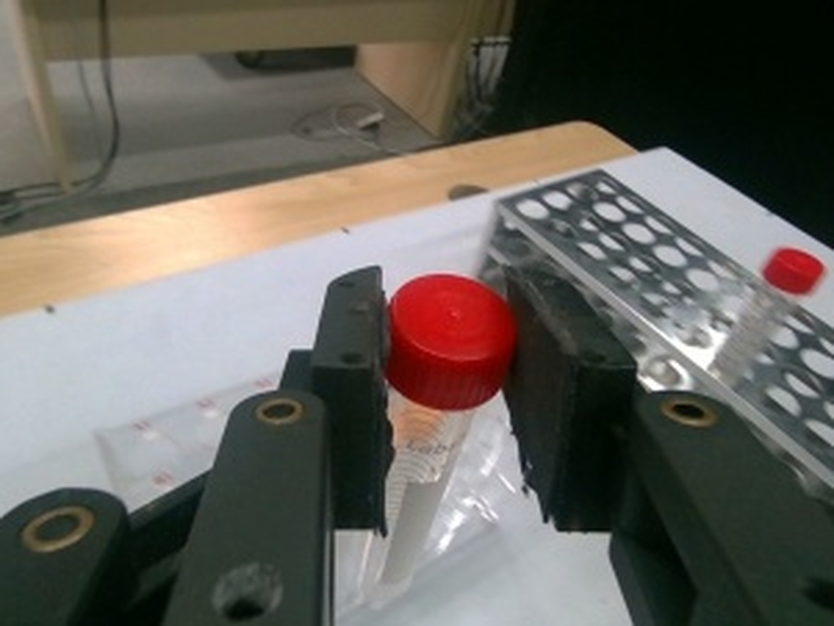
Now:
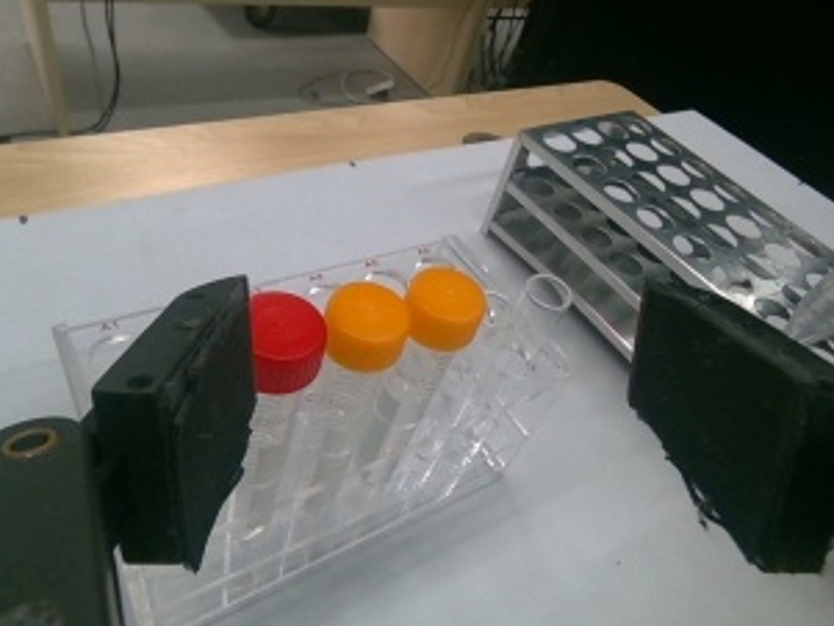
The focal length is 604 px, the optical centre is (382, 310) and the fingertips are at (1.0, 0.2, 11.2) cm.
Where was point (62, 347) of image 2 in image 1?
[102, 447]
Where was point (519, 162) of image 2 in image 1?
[497, 226]
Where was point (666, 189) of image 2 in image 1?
[631, 248]
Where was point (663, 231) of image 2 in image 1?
[628, 290]
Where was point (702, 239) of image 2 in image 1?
[665, 297]
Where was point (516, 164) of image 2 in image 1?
[494, 229]
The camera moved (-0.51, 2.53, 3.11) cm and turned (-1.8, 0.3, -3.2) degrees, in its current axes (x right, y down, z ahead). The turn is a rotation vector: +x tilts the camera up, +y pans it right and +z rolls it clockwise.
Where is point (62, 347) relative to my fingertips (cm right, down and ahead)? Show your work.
In image 1: (102, 447)
Lens distortion: small
Without the rotation = (102, 447) rotated by (1.8, -0.3, 3.2) degrees = (93, 412)
Parallax in y = 412 − 347 = 65 px
Pixels from centre = 412 − 310 = 102 px
Depth = (focal length × move down − pixels from centre × move ahead) ÷ parallax = (604 × 2.53 − 102 × 3.11) ÷ 65 = (1528.12 − 317.22) ÷ 65 = 1210.9 ÷ 65 = 18.6 cm
Right of the camera = (x − centre x) × depth ÷ focal length = (62 − 382) × 18.6 ÷ 604 = -9.9 cm
Down from the camera = (y − centre y) × depth ÷ focal length = (347 − 310) × 18.6 ÷ 604 = 1.1 cm
Offset = (right, down, depth) − fingertips = (-9.9, 1.1, 18.6) − (1.0, 0.2, 11.2) = (-10.9, 0.9, 7.4) cm
Between the fingers? no
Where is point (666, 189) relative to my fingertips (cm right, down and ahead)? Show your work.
In image 1: (631, 248)
Lens distortion: small
Without the rotation = (631, 248) rotated by (1.8, -0.3, 3.2) degrees = (632, 243)
Parallax in y = 243 − 189 = 54 px
Pixels from centre = 243 − 310 = -67 px
Depth = (focal length × move down − pixels from centre × move ahead) ÷ parallax = (604 × 2.53 − (-67) × 3.11) ÷ 54 = (1528.12 − (-208.37)) ÷ 54 = 1736.49 ÷ 54 = 32.2 cm
Right of the camera ≈ 15.3 cm
Down from the camera ≈ -6.5 cm
Offset = (right, down, depth) − fingertips = (15.3, -6.5, 32.2) − (1.0, 0.2, 11.2) = (14.3, -6.7, 21.0) cm
Between the fingers? no
